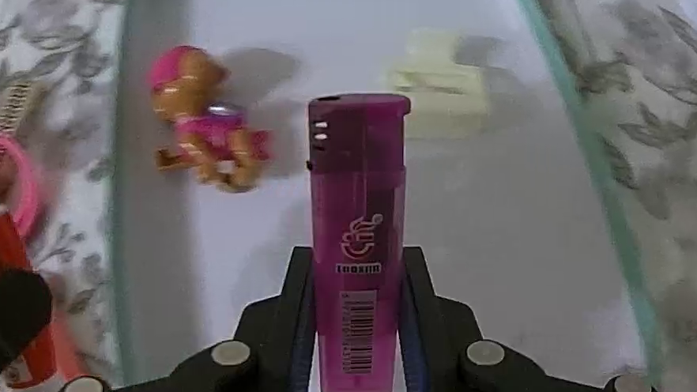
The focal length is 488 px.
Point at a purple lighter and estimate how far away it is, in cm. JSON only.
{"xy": [356, 234], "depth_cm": 9.9}
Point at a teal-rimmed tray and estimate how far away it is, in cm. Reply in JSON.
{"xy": [548, 36], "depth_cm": 24.0}
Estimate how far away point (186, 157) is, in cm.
23.1
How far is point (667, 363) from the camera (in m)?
0.188
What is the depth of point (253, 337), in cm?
8.6
